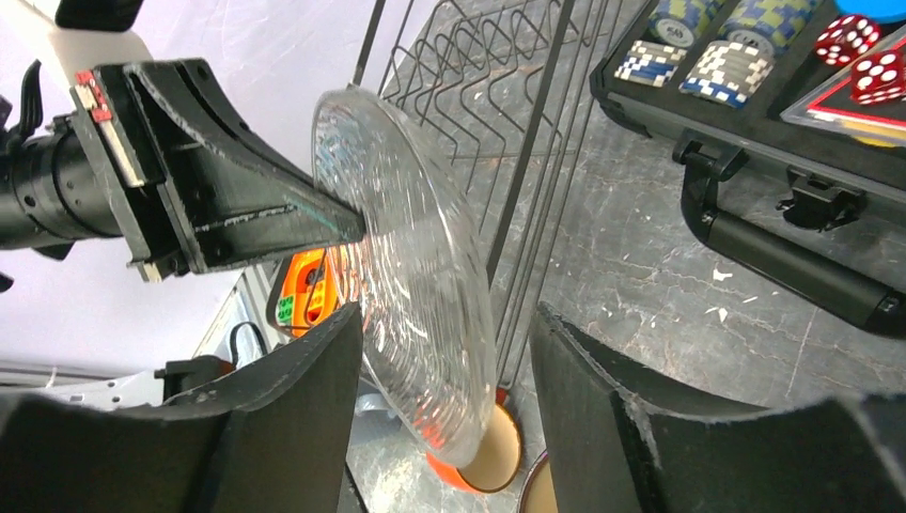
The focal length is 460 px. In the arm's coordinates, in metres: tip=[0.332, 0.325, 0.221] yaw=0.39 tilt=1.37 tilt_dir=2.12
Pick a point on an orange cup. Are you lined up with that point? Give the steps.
Orange cup: pixel (485, 476)
Spot straight below the gripper: (474, 320)
Error right in the picture ≈ -0.121 m (measured in the arm's xy plane; from this camera angle, the point appears right of the landing spot)
Error up in the picture ≈ -0.052 m
Picture right, in the arm's axes = (cos(yaw), sin(yaw)) = (cos(0.39), sin(0.39)) = (0.925, 0.380)
Picture up, in the arm's axes = (-sin(yaw), cos(yaw)) = (-0.380, 0.925)
Move = error right × picture right + error up × picture up = -0.121 × (0.925, 0.380) + (-0.052) × (-0.380, 0.925) = (-0.092, -0.094) m
Goal = tip + move = (0.332, 0.325) + (-0.092, -0.094) = (0.240, 0.231) m
Distance to move = √((-0.092)² + (-0.094)²) = 0.132 m
Lined up (within 0.02 m)? 0.132 ≥ 0.02, so no
